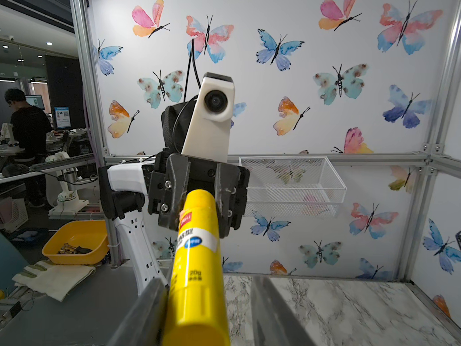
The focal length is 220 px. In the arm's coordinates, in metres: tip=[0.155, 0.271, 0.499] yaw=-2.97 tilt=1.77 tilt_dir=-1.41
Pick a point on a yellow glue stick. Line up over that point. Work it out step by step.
Yellow glue stick: at (196, 343)
Where the gripper would land: (205, 292)
Error right in the image ≈ -0.004 m
Error up in the image ≈ -0.021 m
Image right, in the arm's axes = (cos(yaw), sin(yaw)) = (cos(-2.97), sin(-2.97)) = (-0.985, -0.171)
Image up, in the arm's axes = (-sin(yaw), cos(yaw)) = (0.171, -0.985)
Move = error right × image right + error up × image up = -0.004 × (-0.985, -0.171) + (-0.021) × (0.171, -0.985) = (0.000, 0.021) m
Goal = tip + move = (0.155, 0.271) + (0.000, 0.021) = (0.155, 0.292) m
Length of the move = √(0.000² + 0.021²) = 0.021 m
Lined up to begin with (within 0.02 m)? 0.021 ≥ 0.02, so no
